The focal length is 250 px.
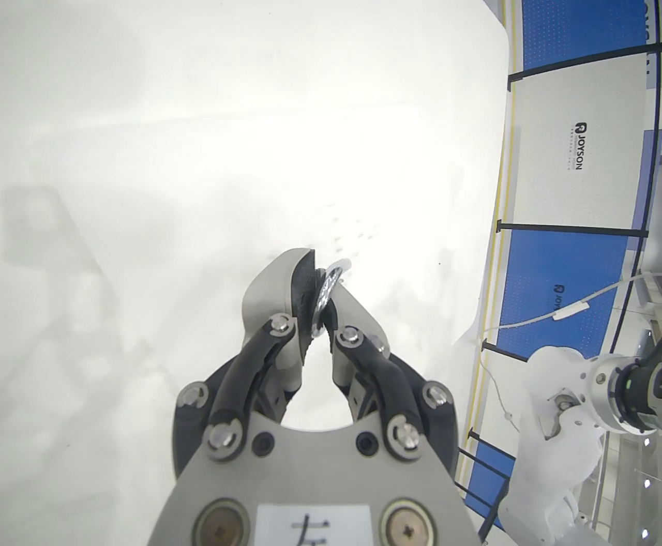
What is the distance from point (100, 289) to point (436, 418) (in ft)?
0.524

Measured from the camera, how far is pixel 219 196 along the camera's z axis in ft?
0.490

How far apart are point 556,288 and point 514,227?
0.725m

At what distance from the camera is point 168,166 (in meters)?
0.129

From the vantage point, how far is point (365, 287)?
265 millimetres

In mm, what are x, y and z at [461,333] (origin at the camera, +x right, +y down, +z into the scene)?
(312, 136, 549)

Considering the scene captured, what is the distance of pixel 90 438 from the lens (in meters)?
0.131

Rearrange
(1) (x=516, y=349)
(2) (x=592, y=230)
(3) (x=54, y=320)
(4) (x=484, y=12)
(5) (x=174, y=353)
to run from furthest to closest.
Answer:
(1) (x=516, y=349) > (2) (x=592, y=230) > (4) (x=484, y=12) > (5) (x=174, y=353) > (3) (x=54, y=320)

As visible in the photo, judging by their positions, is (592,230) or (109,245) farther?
(592,230)

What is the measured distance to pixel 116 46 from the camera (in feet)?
0.336

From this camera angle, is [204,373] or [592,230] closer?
[204,373]

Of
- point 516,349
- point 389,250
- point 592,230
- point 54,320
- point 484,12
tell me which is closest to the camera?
point 54,320

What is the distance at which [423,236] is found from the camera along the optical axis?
1.078ft

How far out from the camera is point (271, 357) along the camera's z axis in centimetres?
8.2

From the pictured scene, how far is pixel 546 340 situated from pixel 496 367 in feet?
2.484

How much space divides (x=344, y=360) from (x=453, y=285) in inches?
16.89

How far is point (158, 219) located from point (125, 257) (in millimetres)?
26

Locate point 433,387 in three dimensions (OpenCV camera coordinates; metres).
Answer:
(0.035, 0.036, 0.077)

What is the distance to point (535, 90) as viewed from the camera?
2.125 m

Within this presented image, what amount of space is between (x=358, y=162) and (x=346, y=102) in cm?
4.7

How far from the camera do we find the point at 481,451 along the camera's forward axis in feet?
10.682

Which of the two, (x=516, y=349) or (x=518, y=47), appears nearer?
(x=518, y=47)

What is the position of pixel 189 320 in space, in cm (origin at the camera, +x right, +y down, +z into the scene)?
(-8.4, 3.0, 15.4)
